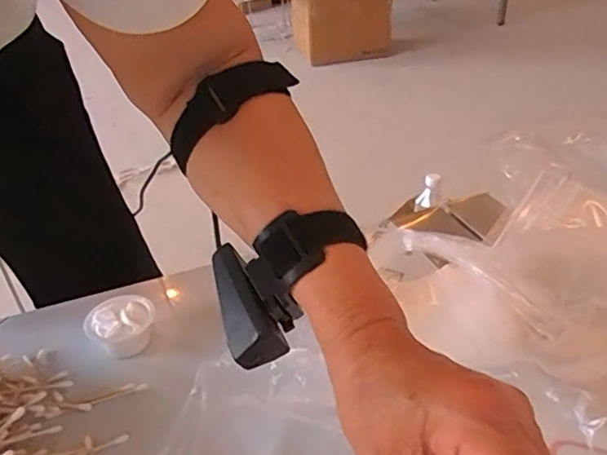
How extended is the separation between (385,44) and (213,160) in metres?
2.213

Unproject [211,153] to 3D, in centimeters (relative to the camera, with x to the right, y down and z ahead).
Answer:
(-5.3, -4.3, 32.1)

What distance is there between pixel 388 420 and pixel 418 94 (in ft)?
7.450

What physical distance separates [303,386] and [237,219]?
11.8cm

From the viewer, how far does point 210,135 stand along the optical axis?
320 mm

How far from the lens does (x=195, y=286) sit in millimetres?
512

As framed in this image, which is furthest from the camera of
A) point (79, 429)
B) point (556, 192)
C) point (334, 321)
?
point (556, 192)

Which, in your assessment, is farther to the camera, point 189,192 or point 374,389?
point 189,192

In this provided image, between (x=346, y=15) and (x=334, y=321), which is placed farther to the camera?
(x=346, y=15)

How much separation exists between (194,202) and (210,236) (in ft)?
0.299

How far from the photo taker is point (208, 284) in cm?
51.6

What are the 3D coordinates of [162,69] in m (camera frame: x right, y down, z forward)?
(-0.077, -0.087, 0.305)

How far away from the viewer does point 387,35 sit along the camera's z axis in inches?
93.50

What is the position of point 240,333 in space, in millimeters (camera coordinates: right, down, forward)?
(-35, 58, 307)

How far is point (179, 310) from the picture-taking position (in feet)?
1.614

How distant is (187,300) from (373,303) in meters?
0.267

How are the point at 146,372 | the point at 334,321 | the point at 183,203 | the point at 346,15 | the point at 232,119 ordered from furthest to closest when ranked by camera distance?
1. the point at 346,15
2. the point at 183,203
3. the point at 146,372
4. the point at 232,119
5. the point at 334,321

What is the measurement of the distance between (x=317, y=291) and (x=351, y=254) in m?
0.028

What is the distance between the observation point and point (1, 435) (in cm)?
35.3

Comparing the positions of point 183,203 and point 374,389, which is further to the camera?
point 183,203

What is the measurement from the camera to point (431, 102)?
2348mm

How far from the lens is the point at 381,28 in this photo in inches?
92.99

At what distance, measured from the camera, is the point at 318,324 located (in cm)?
27.9
